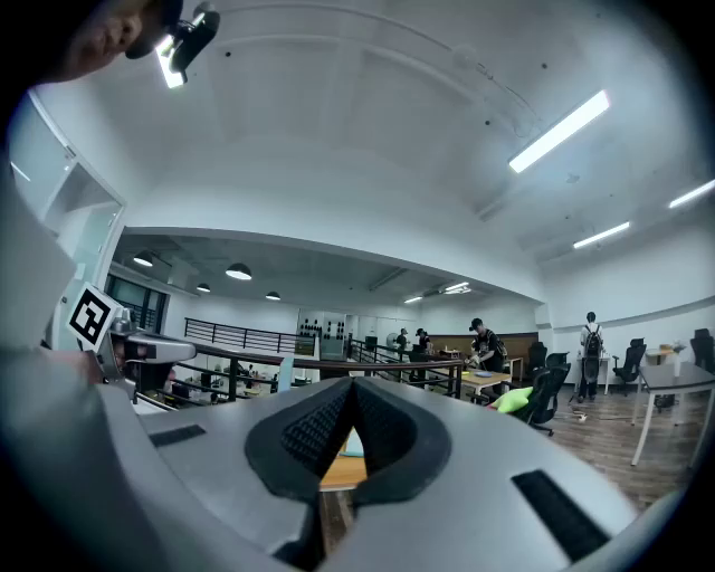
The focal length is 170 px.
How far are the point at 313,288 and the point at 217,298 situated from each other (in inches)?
146.42

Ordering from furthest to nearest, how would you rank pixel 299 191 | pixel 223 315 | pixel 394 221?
pixel 223 315 > pixel 394 221 > pixel 299 191

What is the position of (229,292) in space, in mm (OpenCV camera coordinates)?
(-4754, -27, 5412)

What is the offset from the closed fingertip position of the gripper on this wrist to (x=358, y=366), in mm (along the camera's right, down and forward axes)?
(15, 658, 1431)

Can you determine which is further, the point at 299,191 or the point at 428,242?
the point at 428,242

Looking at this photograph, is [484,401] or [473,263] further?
[473,263]

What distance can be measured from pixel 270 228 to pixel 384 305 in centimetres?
564.5

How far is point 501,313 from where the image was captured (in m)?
4.09

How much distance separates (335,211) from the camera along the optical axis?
5.748 feet

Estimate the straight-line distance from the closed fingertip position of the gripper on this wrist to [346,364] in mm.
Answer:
1547

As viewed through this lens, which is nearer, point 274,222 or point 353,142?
point 274,222

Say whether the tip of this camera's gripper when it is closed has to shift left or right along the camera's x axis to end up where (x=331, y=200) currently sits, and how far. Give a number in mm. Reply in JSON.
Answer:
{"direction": "left", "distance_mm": 289}

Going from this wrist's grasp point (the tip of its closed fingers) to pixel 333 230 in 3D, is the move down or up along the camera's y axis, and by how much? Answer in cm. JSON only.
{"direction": "up", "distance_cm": 70.2}

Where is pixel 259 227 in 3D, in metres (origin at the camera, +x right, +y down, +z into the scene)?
(-0.967, -0.651, 1.477)

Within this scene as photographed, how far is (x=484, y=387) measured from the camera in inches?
62.65

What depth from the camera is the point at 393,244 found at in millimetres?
1876

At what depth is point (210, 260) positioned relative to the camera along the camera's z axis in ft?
15.15

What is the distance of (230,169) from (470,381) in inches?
156.24

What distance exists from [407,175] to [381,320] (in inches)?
202.57

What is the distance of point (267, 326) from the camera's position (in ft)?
18.80

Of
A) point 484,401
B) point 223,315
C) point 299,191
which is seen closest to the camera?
point 484,401

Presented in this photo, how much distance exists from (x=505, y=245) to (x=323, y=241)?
3.54 meters

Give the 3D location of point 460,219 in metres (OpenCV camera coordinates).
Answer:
(1.713, -1.213, 2.404)

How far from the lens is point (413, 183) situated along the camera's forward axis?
7.277 ft

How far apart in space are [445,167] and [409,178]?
1.839 ft

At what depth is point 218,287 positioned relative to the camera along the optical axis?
17.320 ft

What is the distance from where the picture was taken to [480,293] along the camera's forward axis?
4669 millimetres
